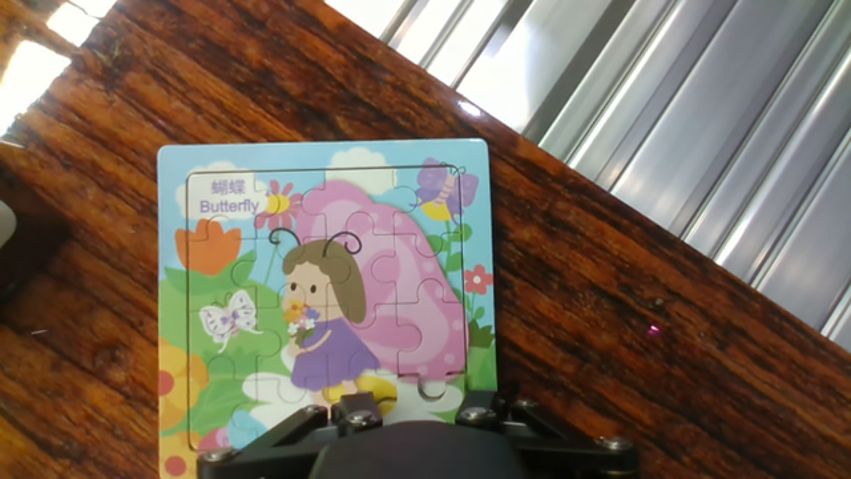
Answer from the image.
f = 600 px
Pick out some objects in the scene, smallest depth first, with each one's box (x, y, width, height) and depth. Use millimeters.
1. butterfly jigsaw puzzle: [158, 140, 338, 338], 268 mm
2. corrugated metal panel: [411, 0, 440, 349], 284 mm

